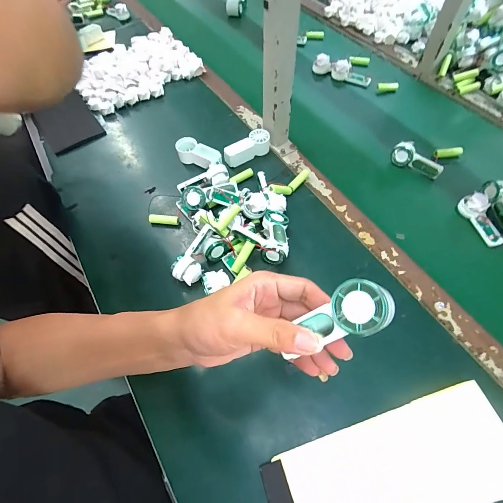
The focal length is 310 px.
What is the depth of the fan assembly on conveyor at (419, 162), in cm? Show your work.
Opposite edges: (392, 150), (443, 169)
True size ≈ 10.2 cm
Size in pixels = sqrt((443 - 392)^2 + (169 - 150)^2) = 54 px
Distance = focal length * true size / size in pixels = 310 * 10.2 / 54 = 58.6 cm
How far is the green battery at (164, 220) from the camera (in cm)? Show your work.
Opposite edges: (148, 219), (179, 221)
True size ≈ 5.4 cm
Size in pixels = sqrt((179 - 148)^2 + (221 - 219)^2) = 31 px
Distance = focal length * true size / size in pixels = 310 * 5.4 / 31 = 54.0 cm
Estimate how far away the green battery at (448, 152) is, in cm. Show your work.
Opposite edges: (433, 154), (463, 151)
True size ≈ 5.8 cm
Size in pixels = sqrt((463 - 433)^2 + (154 - 151)^2) = 30 px
Distance = focal length * true size / size in pixels = 310 * 5.8 / 30 = 59.9 cm
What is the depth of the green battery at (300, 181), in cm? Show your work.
Opposite edges: (290, 188), (309, 170)
True size ≈ 4.7 cm
Size in pixels = sqrt((309 - 290)^2 + (188 - 170)^2) = 26 px
Distance = focal length * true size / size in pixels = 310 * 4.7 / 26 = 56.0 cm
